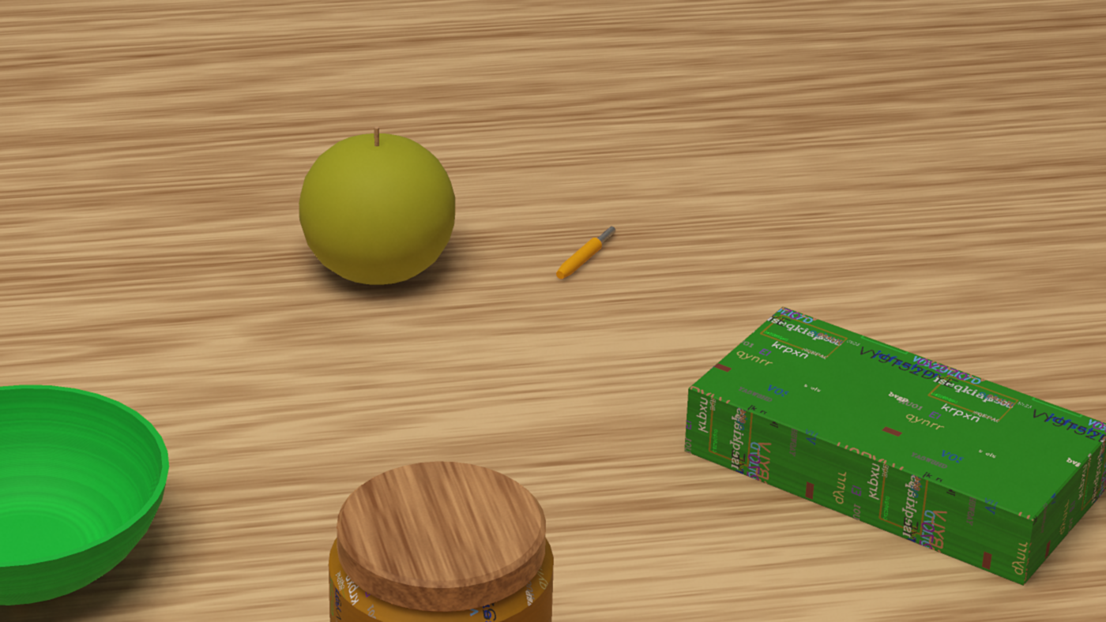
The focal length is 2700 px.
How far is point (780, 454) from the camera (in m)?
1.23
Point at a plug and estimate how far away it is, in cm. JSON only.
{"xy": [584, 254], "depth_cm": 139.5}
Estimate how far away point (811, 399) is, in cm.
123.3
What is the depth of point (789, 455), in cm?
122.2
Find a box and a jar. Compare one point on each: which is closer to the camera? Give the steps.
Box: at (900, 443), depth ~ 120.5 cm
Jar: at (441, 548), depth ~ 102.6 cm
Comparison: 102.6 < 120.5
Closer: jar
